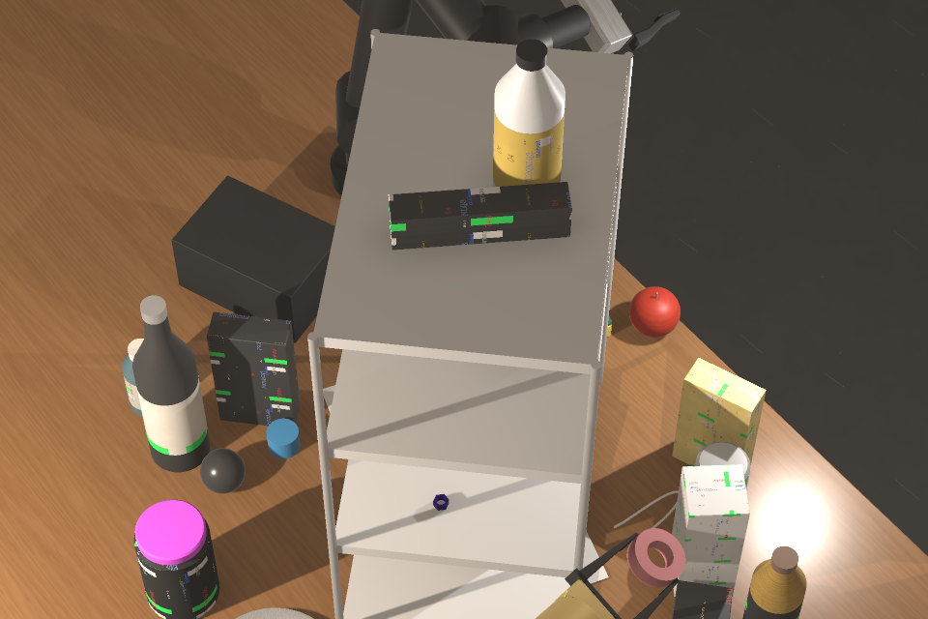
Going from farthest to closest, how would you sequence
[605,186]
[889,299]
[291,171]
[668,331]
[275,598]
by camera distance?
[889,299], [291,171], [668,331], [275,598], [605,186]

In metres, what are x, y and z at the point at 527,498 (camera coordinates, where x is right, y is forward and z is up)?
(0.072, 2.395, -0.215)

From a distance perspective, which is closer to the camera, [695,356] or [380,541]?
[380,541]

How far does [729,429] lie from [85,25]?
3.932ft

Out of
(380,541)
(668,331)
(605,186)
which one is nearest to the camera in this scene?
(605,186)

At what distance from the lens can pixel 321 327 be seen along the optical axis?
2047mm

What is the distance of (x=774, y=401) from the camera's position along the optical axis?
12.244 ft

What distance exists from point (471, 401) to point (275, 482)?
0.505 metres

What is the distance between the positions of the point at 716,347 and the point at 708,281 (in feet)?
0.491

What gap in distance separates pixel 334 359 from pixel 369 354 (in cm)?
50.8

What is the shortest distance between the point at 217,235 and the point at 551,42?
0.527 metres

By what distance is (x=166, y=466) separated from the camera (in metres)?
2.662

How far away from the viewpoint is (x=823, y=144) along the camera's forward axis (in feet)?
13.434

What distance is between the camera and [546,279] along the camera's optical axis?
6.836 feet

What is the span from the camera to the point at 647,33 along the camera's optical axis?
265.0 cm

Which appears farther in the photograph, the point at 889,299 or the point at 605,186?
the point at 889,299

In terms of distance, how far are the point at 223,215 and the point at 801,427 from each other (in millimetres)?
1328

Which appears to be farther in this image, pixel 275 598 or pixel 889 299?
pixel 889 299

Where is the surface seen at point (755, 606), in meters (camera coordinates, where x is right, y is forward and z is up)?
(0.338, 2.440, -0.344)

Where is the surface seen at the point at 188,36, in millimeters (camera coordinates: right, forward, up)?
(-408, 3127, 405)

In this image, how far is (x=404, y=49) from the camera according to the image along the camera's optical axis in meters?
2.270

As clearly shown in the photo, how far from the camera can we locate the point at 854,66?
422.0cm

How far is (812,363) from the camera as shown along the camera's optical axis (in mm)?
3783
